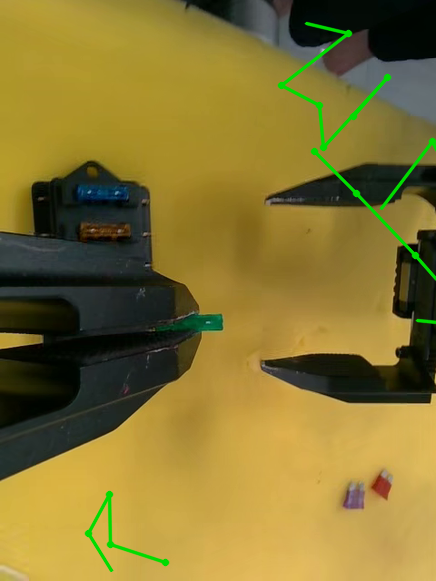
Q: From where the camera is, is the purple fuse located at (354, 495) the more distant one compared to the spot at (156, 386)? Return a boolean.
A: True
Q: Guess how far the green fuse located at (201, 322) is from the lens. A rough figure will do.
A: 10 cm.
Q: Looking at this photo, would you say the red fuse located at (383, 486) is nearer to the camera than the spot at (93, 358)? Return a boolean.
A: False
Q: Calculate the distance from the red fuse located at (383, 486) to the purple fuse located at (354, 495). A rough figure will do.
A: 3 cm.
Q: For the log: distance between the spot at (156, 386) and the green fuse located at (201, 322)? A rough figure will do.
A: 3 cm.
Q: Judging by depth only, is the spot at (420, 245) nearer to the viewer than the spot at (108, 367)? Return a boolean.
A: False
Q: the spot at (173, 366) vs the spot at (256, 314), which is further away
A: The spot at (256, 314).
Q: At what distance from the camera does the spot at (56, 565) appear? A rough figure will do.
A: 18 cm.
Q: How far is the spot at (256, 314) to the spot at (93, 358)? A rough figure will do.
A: 16 cm.
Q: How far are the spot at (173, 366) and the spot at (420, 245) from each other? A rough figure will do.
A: 15 cm.
